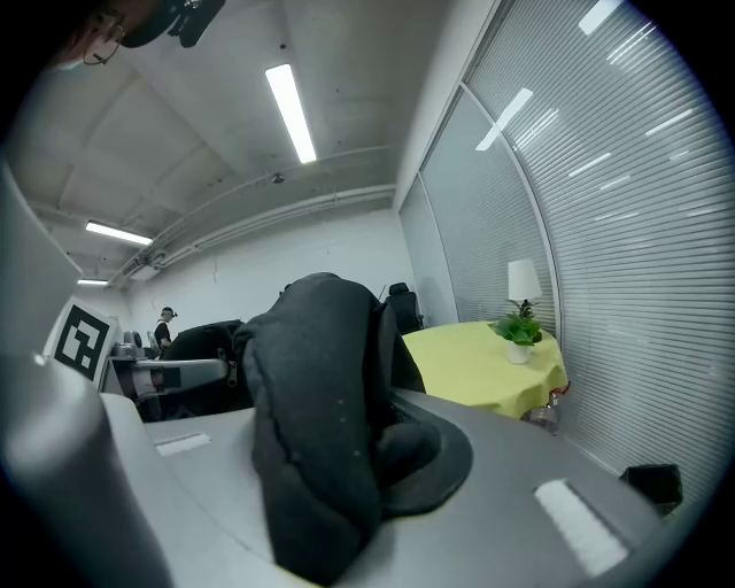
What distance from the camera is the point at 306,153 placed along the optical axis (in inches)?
63.71

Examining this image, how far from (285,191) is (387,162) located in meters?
1.957

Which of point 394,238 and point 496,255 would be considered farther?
point 394,238

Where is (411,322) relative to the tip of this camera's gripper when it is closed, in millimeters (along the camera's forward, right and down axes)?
(2719, 737, 383)

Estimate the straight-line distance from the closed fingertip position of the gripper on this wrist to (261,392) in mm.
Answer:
61

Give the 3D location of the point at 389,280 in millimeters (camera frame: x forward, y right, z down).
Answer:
(3068, 392, -273)

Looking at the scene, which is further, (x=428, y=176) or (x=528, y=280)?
(x=428, y=176)

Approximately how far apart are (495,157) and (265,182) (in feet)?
11.348

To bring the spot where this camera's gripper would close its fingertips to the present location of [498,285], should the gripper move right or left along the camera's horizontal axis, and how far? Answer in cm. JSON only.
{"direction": "right", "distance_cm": 94.3}

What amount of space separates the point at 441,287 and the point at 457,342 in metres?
1.171

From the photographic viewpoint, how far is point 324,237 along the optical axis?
312.3 cm

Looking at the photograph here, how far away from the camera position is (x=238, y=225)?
8.189 feet

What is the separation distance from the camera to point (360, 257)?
3101 millimetres

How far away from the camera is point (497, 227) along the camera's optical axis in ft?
3.128

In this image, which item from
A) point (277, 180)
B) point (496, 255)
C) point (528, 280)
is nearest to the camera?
point (528, 280)

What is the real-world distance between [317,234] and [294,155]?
4.981 feet

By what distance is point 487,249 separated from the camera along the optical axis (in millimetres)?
1110

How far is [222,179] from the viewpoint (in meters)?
2.300

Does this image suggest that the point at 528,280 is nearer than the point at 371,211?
Yes

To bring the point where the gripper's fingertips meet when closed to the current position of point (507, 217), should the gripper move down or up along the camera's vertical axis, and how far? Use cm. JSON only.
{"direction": "up", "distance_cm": 54.2}

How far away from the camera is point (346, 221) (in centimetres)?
314.2

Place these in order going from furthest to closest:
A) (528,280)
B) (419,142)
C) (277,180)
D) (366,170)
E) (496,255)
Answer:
(366,170) > (277,180) > (419,142) > (496,255) > (528,280)

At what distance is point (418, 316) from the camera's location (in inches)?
102.24

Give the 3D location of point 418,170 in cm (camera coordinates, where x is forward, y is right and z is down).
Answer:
(172.3, 59.1, -146.6)

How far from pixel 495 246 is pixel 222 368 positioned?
1426 millimetres

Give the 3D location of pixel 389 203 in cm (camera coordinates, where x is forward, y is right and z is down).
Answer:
(314.5, 43.0, -180.6)

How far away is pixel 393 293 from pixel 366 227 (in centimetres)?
132.5
